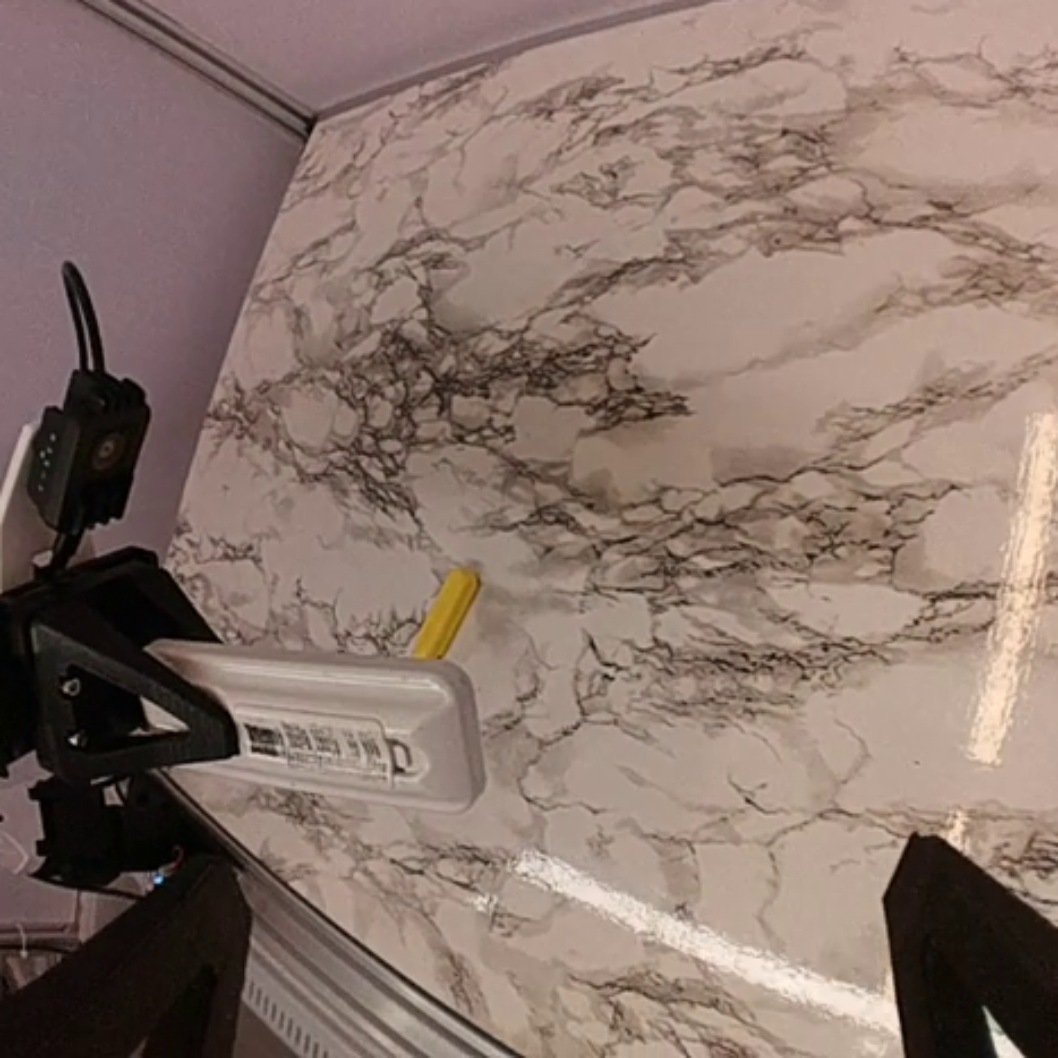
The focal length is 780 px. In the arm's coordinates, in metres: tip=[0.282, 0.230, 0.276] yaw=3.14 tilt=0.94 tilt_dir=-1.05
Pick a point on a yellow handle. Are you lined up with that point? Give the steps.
Yellow handle: pixel (463, 583)
Spot straight below the gripper: (909, 778)
Error right in the picture ~ -0.247 m
Error up in the picture ~ 0.123 m
Picture right, in the arm's axes = (cos(yaw), sin(yaw)) = (cos(3.14), sin(3.14)) = (-1.000, 0.002)
Picture up, in the arm's axes = (-sin(yaw), cos(yaw)) = (-0.002, -1.000)
Move = error right * picture right + error up * picture up = -0.247 * (-1.000, 0.002) + 0.123 * (-0.002, -1.000) = (0.247, -0.123) m
Target = tip + move = (0.282, 0.230) + (0.247, -0.123) = (0.529, 0.107) m
Distance to move = sqrt(0.247**2 + (-0.123)**2) = 0.276 m
Lined up (within 0.02 m)? 0.276 >= 0.02, so no
